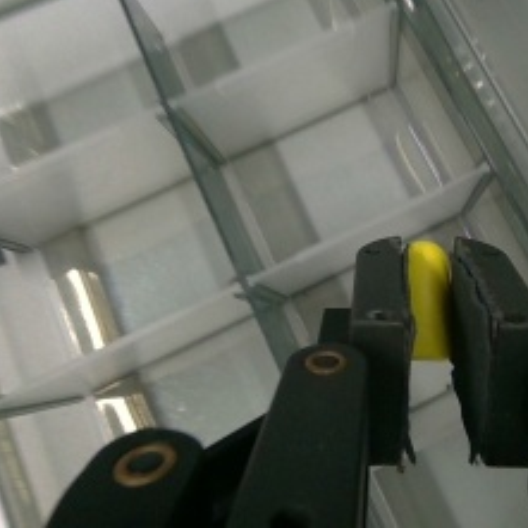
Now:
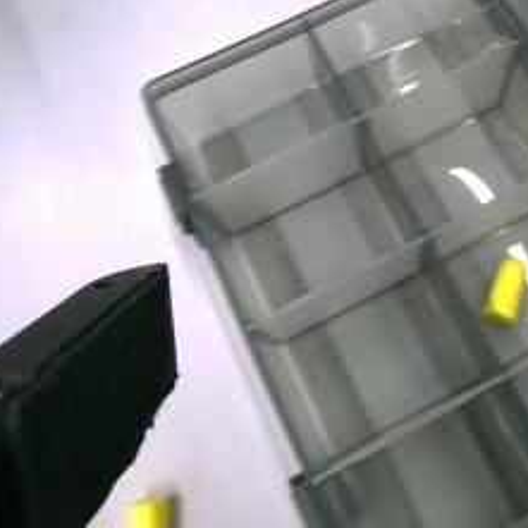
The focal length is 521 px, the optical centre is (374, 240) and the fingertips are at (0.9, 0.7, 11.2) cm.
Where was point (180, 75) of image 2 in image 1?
out of view
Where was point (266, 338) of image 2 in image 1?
[28, 408]
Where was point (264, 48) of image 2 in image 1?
out of view
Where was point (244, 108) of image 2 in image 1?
[61, 74]
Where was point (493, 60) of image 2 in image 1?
[363, 31]
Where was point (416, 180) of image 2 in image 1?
[276, 183]
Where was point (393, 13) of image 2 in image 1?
out of view
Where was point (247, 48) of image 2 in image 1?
out of view
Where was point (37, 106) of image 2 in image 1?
out of view
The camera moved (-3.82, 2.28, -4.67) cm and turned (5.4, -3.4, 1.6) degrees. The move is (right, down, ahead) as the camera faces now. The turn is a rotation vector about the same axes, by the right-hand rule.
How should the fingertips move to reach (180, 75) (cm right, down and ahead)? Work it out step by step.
Same point in image 1: out of view, so can't triangulate
Depth by eye: about 18.7 cm
Right of the camera = (x - centre x) * depth / focal length = (180 - 374) * 18.7 / 521 = -7.0 cm
Down from the camera = (y - centre y) * depth / focal length = (75 - 240) * 18.7 / 521 = -5.9 cm
Offset = (right, down, depth) - fingertips = (-7.0, -5.9, 18.7) - (0.9, 0.7, 11.2) = (-7.9, -6.6, 7.5) cm
Between the fingers? no
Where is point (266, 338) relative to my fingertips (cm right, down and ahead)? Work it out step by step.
Same point in image 1: (28, 408)
Lens distortion: small
Without the rotation = (28, 408) rotated by (-5.4, 3.4, -1.6) degrees = (65, 466)
Disparity in x = 65 - 266 = -201 px
Pixels from centre = 65 - 374 = -309 px
Depth = (focal length * move right - pixels from centre * move ahead) / disparity = (521 * (-3.82) - (-309) * (-4.67)) / (-201) = (-1990.22 - 1443.03) / (-201) = -3433.25 / (-201) = 17.1 cm
Right of the camera = (x - centre x) * depth / focal length = (266 - 374) * 17.1 / 521 = -3.5 cm
Down from the camera = (y - centre y) * depth / focal length = (338 - 240) * 17.1 / 521 = 3.2 cm
Offset = (right, down, depth) - fingertips = (-3.5, 3.2, 17.1) - (0.9, 0.7, 11.2) = (-4.4, 2.5, 5.9) cm
Between the fingers? no
